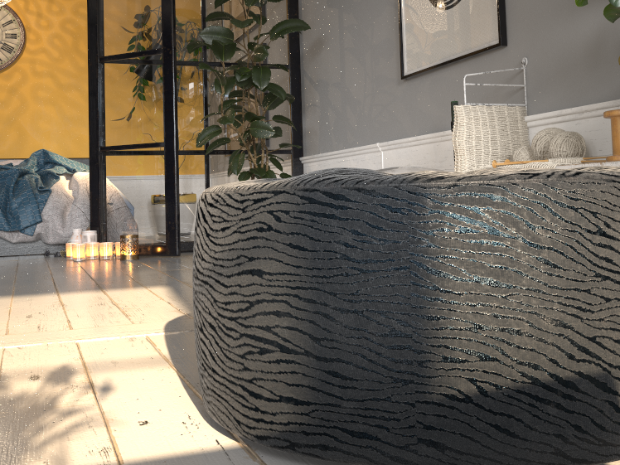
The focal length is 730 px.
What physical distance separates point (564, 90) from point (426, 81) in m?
0.95

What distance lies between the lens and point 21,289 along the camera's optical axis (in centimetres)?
284

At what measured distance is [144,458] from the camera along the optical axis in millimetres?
942

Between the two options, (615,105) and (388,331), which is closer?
(388,331)

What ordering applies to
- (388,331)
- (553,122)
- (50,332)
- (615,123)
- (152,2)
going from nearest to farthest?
(388,331)
(50,332)
(615,123)
(553,122)
(152,2)

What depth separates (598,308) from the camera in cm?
81

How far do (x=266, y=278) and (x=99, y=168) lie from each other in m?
3.79

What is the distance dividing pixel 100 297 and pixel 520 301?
2.00 meters

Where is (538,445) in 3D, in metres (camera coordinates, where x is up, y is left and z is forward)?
(-0.22, -0.24, 0.81)

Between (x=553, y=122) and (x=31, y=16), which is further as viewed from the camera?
(x=31, y=16)

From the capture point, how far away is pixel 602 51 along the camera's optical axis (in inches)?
93.2

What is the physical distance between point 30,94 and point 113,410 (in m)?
6.29

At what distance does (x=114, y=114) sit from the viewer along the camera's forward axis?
14.4ft

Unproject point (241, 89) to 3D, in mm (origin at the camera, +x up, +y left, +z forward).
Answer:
(944, 453, 4785)

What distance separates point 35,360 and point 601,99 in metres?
1.88

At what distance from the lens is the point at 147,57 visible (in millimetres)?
4261

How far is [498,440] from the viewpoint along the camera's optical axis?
0.81 meters

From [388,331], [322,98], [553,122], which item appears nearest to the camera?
[388,331]

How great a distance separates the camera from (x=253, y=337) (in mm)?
902

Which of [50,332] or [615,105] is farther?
[615,105]

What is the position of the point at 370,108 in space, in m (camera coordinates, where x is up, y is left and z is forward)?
(0.67, -0.33, 3.96)

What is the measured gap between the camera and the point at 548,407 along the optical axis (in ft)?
2.65

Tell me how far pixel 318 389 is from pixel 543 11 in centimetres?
218
